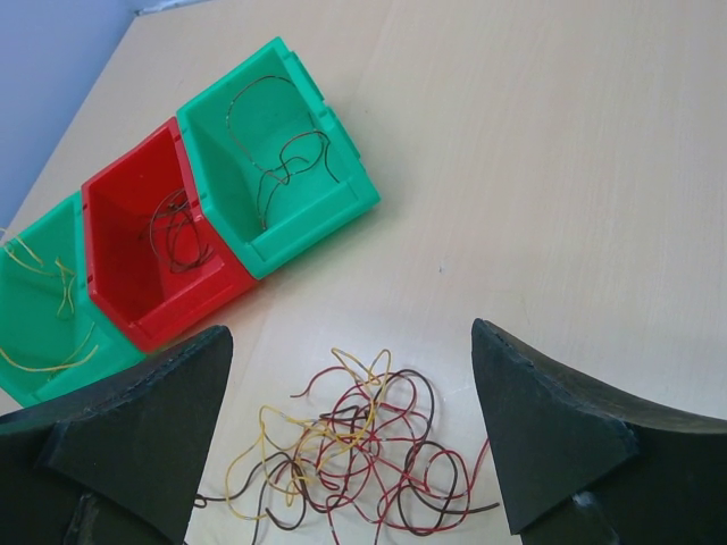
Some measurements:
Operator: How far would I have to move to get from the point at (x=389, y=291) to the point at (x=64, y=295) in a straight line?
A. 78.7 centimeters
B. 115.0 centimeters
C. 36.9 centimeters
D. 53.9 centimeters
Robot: C.
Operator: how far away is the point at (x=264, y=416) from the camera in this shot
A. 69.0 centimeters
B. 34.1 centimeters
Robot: B.
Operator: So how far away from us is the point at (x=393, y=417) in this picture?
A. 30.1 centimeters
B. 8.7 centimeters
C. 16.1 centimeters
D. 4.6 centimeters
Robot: A.
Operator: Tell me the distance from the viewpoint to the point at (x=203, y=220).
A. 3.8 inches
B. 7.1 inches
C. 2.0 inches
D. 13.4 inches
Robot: D.
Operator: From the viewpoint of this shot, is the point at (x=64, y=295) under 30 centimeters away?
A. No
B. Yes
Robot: A.
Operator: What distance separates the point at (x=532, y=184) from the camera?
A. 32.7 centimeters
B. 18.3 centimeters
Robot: A.
